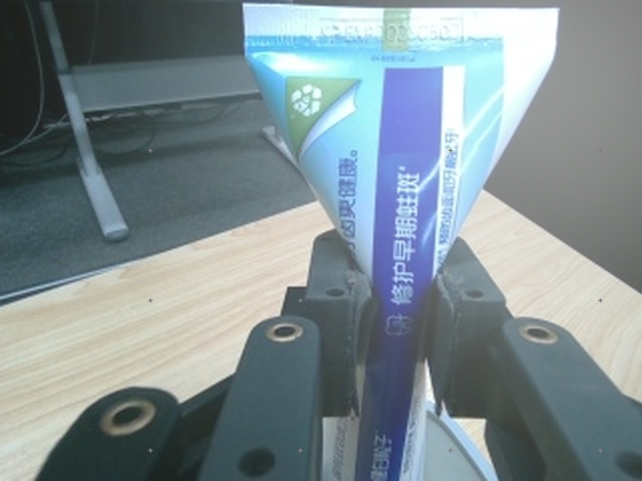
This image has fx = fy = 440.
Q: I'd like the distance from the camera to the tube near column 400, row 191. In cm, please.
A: 8.1 centimeters
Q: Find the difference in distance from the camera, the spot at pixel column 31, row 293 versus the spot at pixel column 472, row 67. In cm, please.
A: 111.3 centimeters
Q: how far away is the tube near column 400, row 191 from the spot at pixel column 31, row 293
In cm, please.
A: 136.6 centimeters
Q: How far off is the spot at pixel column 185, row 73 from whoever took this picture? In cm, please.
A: 152.5 centimeters
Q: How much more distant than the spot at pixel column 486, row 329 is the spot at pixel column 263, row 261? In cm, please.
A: 38.3 centimeters
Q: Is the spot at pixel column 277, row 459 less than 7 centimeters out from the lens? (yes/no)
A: Yes
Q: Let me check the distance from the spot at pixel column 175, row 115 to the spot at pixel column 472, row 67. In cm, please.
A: 209.9 centimeters
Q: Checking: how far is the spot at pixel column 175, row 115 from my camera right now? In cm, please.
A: 199.1 centimeters
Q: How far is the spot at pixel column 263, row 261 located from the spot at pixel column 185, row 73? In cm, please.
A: 128.9 centimeters
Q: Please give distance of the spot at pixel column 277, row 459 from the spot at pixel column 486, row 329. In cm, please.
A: 4.5 centimeters
